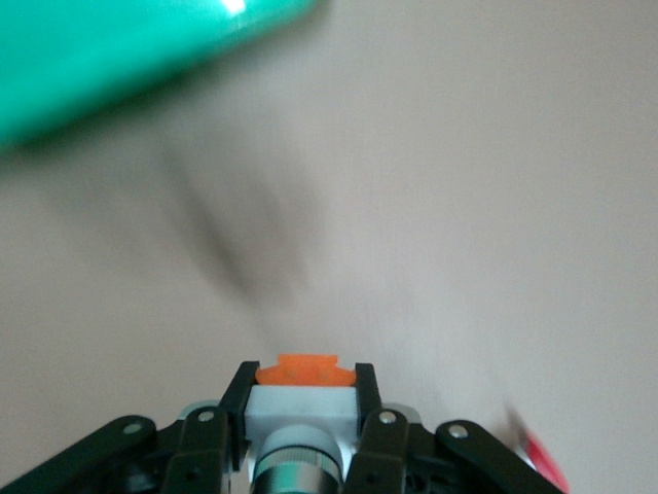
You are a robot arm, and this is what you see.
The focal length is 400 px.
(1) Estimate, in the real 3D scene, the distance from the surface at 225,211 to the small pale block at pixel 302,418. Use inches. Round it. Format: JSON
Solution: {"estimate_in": 5}
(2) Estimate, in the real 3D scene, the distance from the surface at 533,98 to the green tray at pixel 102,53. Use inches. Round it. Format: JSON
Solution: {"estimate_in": 9}
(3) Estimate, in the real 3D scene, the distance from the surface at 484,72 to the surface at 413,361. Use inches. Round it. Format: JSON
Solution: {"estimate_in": 7}
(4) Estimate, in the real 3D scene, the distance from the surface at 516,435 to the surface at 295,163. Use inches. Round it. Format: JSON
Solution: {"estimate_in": 9}
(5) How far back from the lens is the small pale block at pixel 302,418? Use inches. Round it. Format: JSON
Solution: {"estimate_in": 5}
